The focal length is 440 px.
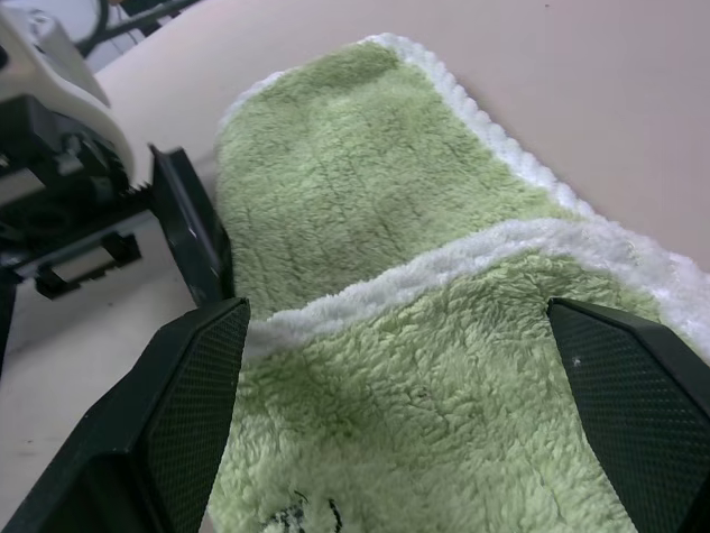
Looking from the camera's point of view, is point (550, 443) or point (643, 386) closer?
point (643, 386)

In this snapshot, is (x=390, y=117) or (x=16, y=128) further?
(x=390, y=117)

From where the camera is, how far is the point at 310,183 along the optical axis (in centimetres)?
17.0

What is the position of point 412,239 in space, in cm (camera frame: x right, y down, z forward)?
(1.8, -0.8, 13.7)

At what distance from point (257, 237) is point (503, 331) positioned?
94 millimetres

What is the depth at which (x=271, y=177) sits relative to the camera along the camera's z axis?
0.587ft

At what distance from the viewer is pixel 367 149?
6.80 inches

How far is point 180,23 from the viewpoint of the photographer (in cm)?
40.8

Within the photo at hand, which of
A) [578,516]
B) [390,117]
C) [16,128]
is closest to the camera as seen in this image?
[578,516]

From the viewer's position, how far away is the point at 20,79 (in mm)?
124

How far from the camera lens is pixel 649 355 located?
0.224 feet

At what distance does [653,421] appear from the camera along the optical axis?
0.220ft

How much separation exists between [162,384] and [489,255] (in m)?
0.085

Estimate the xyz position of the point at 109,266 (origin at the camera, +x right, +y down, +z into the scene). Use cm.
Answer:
(-9.0, 0.0, 16.1)

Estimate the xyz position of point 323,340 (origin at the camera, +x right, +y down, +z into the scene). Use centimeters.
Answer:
(-0.8, 1.9, 11.6)

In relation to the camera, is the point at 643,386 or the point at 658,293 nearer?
the point at 643,386

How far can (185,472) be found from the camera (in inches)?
2.55

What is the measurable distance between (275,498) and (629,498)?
70 mm

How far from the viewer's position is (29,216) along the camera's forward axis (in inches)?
5.33

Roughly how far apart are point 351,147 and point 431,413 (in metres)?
0.112

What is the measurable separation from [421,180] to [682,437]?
0.362 ft

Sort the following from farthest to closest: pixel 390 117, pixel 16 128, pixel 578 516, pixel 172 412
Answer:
pixel 390 117 > pixel 16 128 > pixel 578 516 > pixel 172 412

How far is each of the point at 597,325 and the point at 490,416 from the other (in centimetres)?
3.2
